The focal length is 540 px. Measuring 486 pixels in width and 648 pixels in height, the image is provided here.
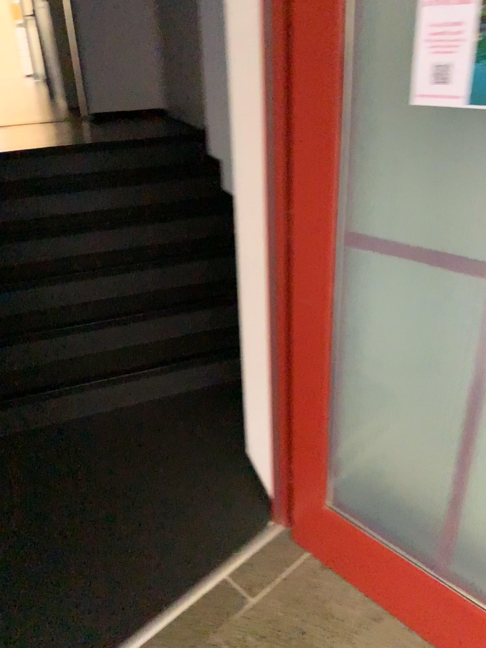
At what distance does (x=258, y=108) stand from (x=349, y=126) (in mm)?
348

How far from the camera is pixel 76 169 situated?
130 inches

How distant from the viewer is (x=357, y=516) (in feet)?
5.41

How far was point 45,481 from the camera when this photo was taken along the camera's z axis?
2162 mm

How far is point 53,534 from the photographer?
193cm

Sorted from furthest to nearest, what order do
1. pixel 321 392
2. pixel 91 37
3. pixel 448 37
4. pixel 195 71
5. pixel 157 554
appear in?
pixel 91 37, pixel 195 71, pixel 157 554, pixel 321 392, pixel 448 37

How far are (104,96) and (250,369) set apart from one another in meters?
3.26

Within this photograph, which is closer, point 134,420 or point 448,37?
point 448,37

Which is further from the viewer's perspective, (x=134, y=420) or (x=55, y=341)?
(x=55, y=341)

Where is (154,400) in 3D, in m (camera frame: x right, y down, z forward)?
(-0.42, 0.40, 2.61)

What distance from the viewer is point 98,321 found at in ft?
9.03

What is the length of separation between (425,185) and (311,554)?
4.06 ft

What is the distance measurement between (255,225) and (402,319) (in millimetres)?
582

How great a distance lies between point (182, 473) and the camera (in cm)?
217

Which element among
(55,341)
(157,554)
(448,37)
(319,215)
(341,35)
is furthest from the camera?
(55,341)

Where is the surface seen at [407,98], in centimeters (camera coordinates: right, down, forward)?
(40, -53, 131)

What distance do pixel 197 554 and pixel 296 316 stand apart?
902 millimetres

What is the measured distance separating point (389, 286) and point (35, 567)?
1468mm

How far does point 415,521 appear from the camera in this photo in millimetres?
1493

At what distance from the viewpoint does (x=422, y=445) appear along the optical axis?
1.38m

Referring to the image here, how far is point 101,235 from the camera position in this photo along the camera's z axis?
3.05m

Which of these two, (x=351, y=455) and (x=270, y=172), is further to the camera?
(x=351, y=455)

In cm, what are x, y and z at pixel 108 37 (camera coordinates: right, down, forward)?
(-103, -217, 422)
